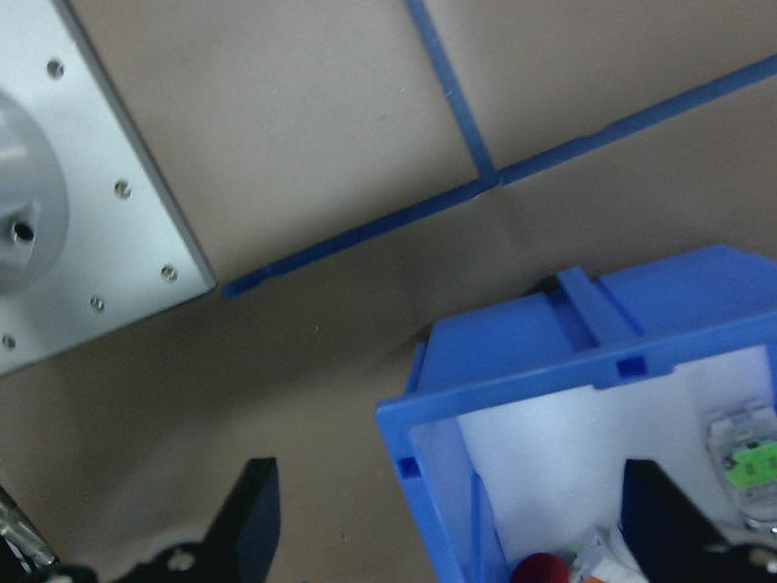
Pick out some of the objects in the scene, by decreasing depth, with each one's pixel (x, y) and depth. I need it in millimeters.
- silver metal plate: [126, 255], 365 mm
- blue plastic bin: [511, 431], 347 mm

